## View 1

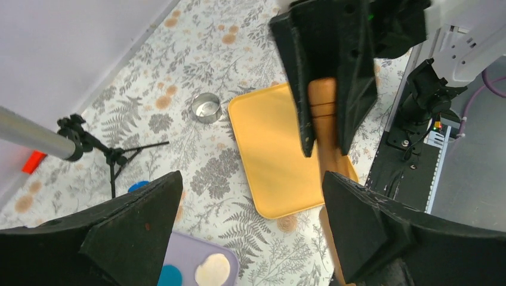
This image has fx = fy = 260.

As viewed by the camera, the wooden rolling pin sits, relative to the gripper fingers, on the right.
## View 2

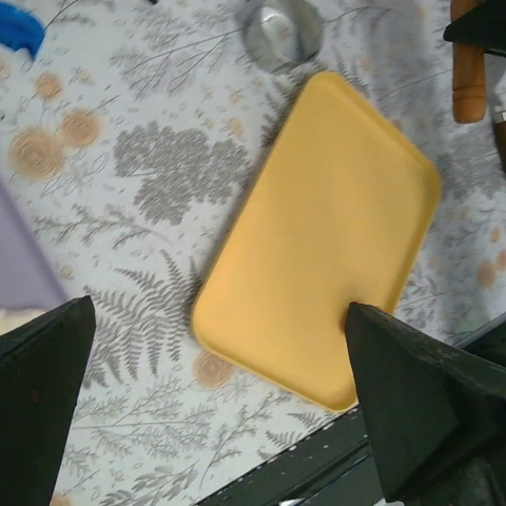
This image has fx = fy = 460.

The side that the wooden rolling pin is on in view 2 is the right.
